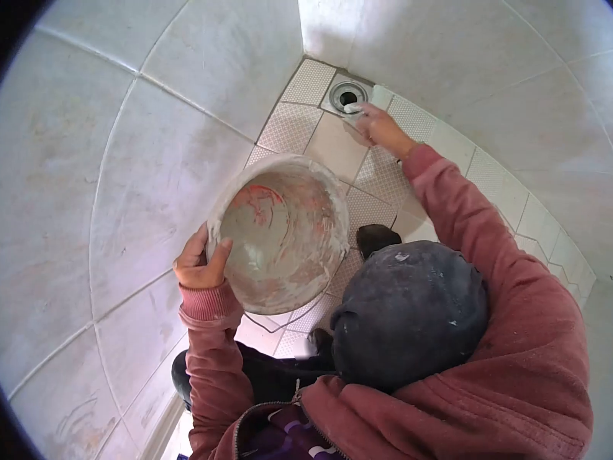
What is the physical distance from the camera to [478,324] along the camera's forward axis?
118 mm

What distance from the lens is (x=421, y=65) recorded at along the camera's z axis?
0.998 feet

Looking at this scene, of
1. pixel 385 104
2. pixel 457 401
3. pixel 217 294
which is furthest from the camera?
pixel 385 104

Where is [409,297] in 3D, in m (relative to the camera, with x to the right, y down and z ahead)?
(0.063, 0.042, 0.131)

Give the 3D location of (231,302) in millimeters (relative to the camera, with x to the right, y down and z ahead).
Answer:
(-98, 92, 285)

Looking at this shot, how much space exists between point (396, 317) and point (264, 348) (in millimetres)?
549

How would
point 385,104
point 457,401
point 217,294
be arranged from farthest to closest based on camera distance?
point 385,104 > point 217,294 > point 457,401

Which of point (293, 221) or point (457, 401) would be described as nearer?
point (457, 401)

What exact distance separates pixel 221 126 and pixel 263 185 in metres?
0.173

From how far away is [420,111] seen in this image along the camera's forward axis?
1.505ft

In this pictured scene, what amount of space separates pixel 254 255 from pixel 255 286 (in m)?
0.088

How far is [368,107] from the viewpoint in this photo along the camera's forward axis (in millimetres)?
371

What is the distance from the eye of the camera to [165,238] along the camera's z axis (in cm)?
30.4

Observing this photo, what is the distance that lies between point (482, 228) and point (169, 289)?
1.646ft

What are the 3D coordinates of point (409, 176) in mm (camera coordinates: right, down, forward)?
(161, -86, 341)

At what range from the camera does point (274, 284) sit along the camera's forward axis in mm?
427

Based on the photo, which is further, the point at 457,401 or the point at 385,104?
the point at 385,104

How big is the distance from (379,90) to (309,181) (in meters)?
0.296

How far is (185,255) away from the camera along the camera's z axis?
0.903 ft

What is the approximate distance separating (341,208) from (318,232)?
0.078 metres

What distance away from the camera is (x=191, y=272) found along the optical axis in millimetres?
258

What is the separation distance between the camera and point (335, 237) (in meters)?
0.423
